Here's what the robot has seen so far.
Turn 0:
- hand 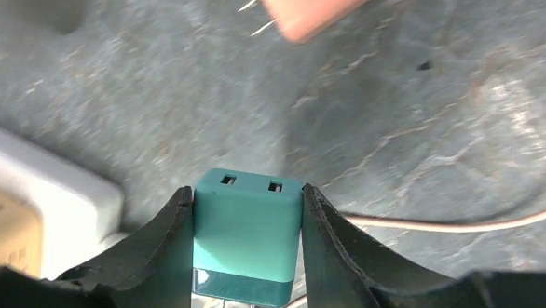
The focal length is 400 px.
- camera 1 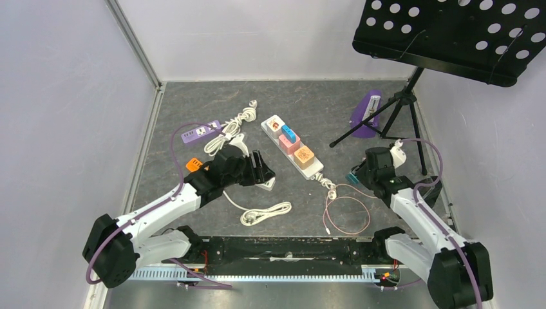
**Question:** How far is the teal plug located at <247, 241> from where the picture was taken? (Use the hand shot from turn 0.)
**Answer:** approximately 0.14m

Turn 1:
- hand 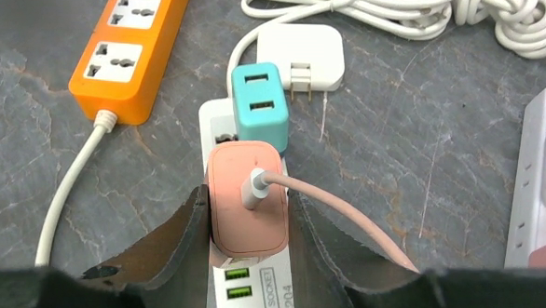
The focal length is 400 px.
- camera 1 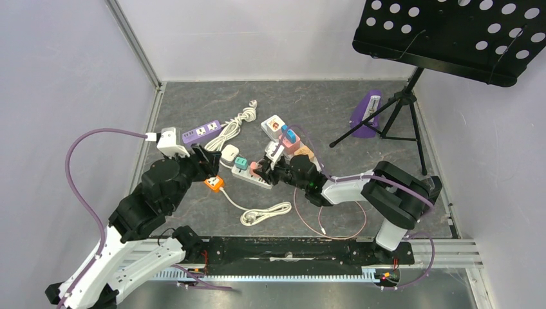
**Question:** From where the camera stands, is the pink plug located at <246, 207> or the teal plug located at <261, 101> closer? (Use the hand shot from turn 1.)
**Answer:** the pink plug

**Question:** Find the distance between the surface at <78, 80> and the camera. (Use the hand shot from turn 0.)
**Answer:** approximately 0.25m

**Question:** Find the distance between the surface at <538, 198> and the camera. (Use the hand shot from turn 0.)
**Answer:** approximately 0.17m

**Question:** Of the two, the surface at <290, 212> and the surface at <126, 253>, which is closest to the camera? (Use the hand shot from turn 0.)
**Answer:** the surface at <126, 253>

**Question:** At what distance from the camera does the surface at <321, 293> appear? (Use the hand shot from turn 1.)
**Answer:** approximately 0.08m

